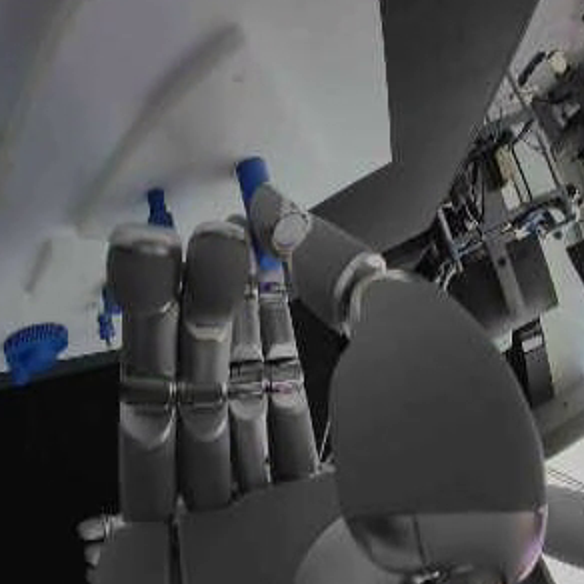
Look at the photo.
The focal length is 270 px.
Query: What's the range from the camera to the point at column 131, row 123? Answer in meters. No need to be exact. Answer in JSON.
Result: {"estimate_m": 0.09}
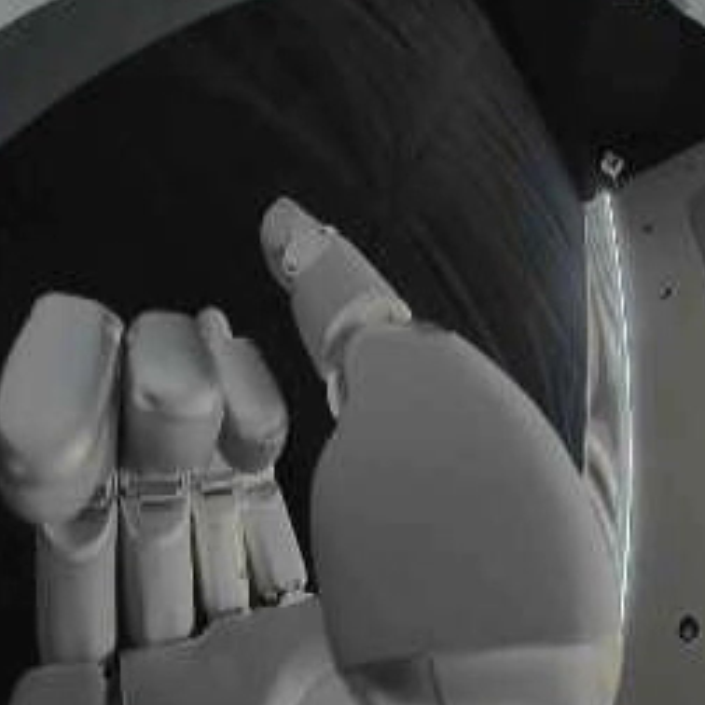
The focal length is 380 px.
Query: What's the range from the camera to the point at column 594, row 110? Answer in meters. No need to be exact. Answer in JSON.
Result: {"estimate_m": 2.41}
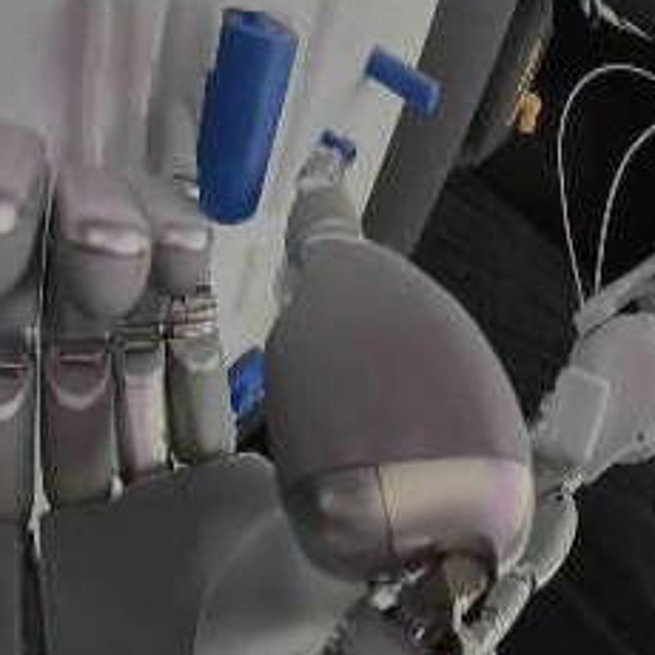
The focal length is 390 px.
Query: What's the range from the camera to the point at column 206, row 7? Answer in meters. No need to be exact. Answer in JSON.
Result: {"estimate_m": 0.10}
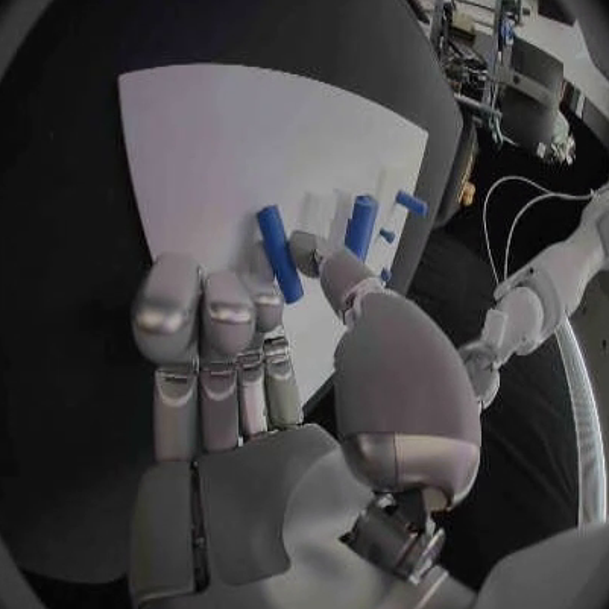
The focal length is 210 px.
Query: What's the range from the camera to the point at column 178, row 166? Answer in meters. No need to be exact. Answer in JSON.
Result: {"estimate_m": 0.08}
